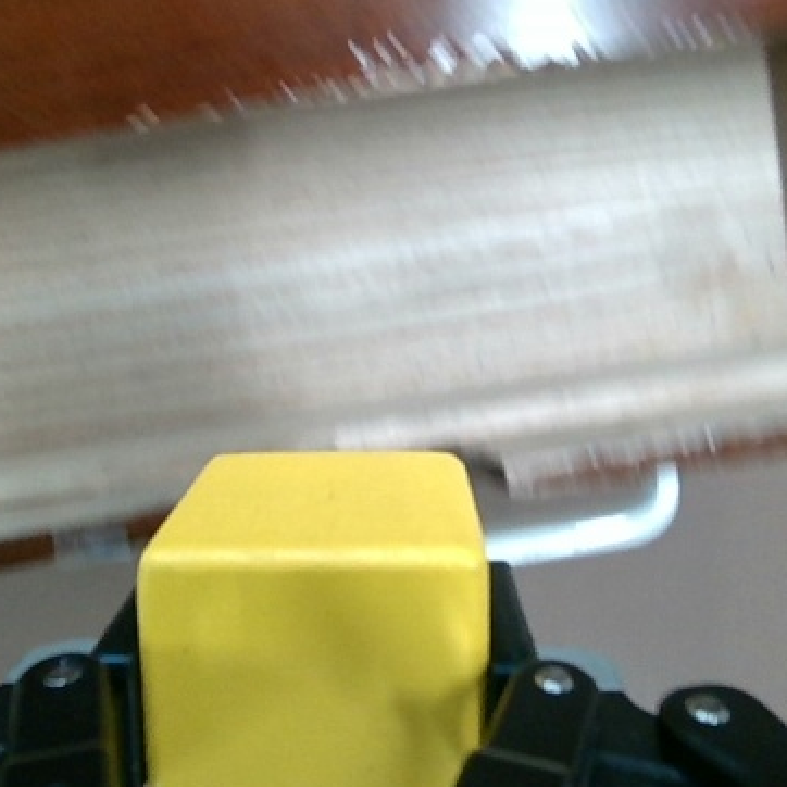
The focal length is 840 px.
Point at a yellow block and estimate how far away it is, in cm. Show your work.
Location: (311, 588)
Edge pixels: (140, 634), (488, 634)
Apparent size = 488 − 140 = 348 px
Physical size ≈ 4.9 cm
Distance = focal length × physical size / apparent size = 840 × 4.9 / 348 = 11.8 cm
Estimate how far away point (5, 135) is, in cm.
22.1
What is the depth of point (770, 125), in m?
0.303
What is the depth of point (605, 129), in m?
0.303
